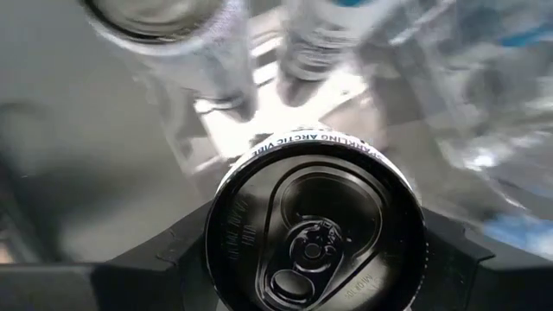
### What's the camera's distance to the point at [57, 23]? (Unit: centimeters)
about 24.8 centimetres

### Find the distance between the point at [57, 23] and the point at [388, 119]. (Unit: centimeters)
about 31.3 centimetres

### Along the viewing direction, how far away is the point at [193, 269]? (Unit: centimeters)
about 6.8 centimetres

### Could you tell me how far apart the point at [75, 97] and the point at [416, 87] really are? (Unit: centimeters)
about 31.6 centimetres

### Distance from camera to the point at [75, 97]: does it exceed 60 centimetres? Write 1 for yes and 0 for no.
0

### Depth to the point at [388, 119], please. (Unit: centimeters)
about 26.2 centimetres

